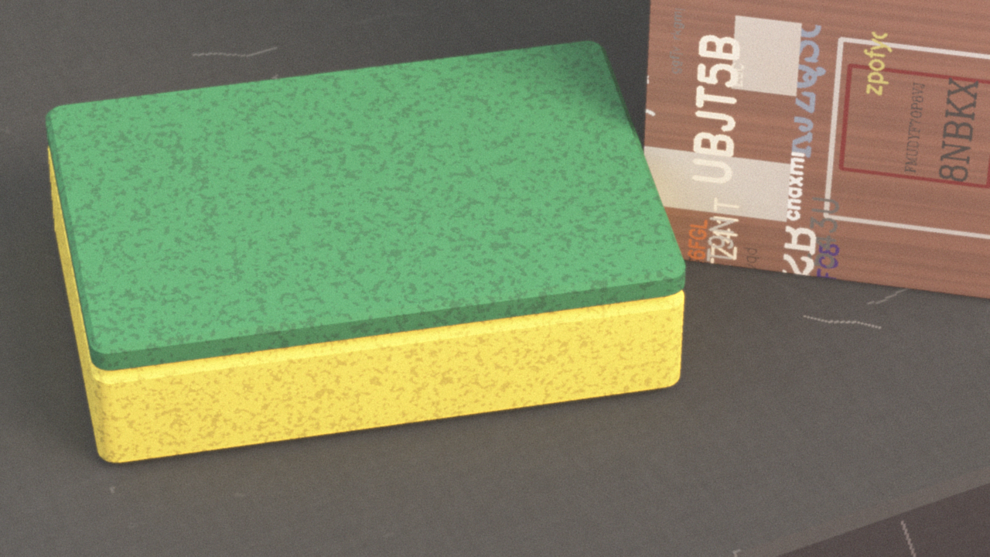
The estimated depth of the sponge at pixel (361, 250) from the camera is 0.692 meters.
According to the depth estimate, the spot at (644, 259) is 0.691 meters from the camera.
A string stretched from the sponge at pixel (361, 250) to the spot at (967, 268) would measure 0.114 meters.
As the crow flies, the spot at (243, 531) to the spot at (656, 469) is 0.073 meters.
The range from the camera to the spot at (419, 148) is 0.713 meters.
